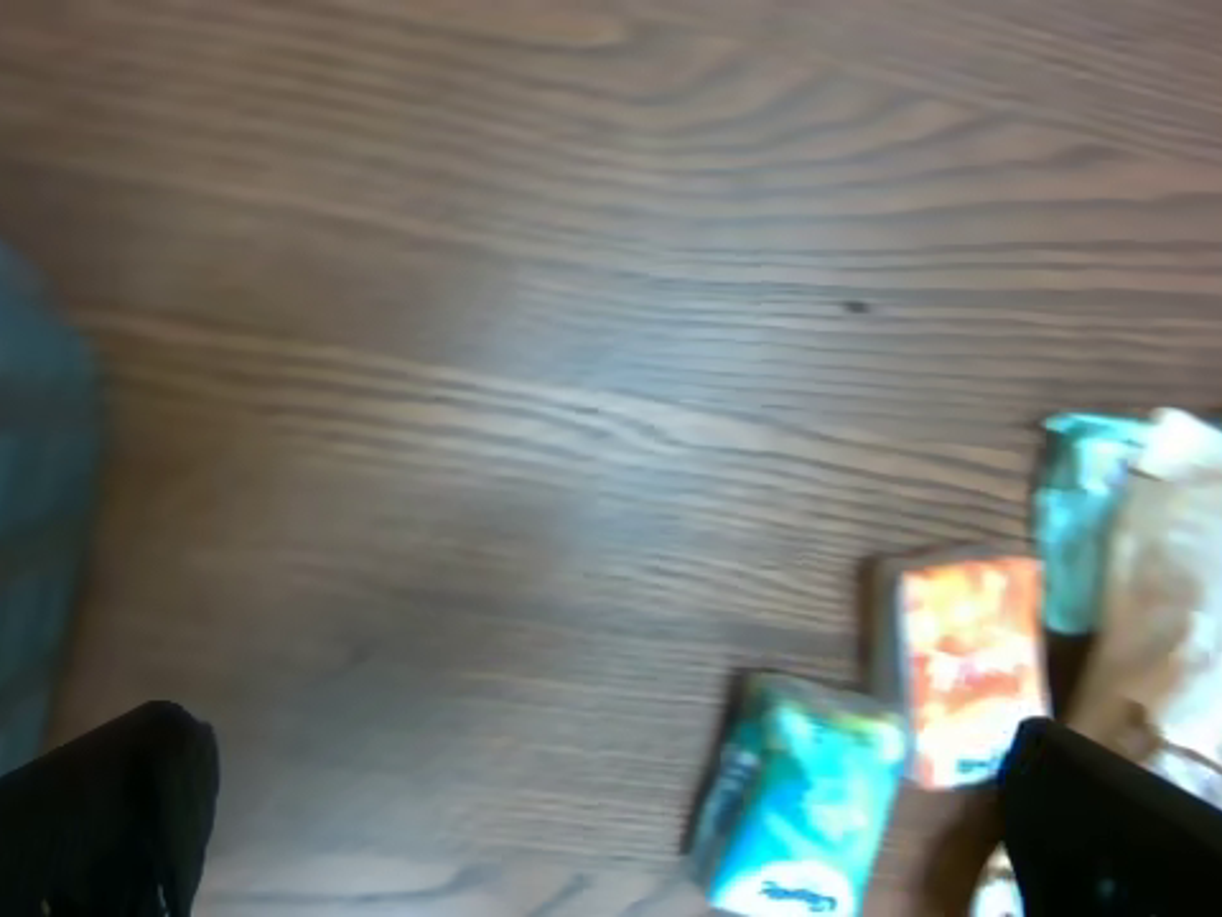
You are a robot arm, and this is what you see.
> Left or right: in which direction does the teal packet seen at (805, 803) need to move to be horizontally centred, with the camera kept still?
left
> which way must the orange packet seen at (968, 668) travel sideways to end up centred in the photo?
left
